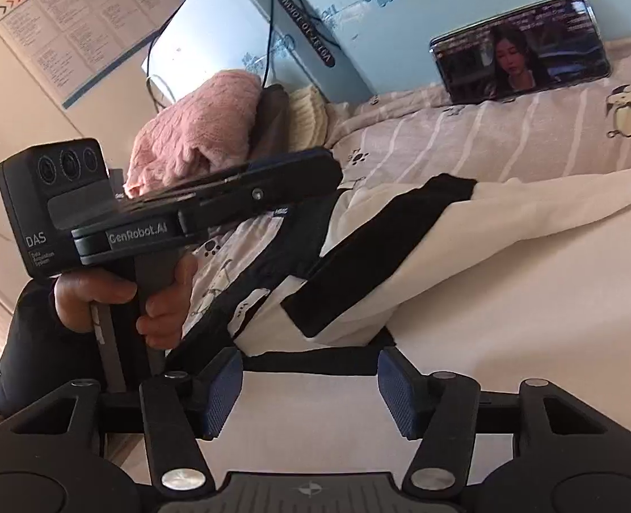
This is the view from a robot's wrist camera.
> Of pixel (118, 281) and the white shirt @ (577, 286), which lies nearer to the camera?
white shirt @ (577, 286)
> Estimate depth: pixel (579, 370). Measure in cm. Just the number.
13
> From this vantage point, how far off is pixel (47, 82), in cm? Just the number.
173
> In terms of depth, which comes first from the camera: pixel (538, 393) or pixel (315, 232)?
pixel (538, 393)
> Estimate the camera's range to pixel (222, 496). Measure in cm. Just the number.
5
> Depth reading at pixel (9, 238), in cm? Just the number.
166
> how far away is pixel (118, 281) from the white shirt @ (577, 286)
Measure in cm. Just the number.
22
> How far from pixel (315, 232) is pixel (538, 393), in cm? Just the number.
26
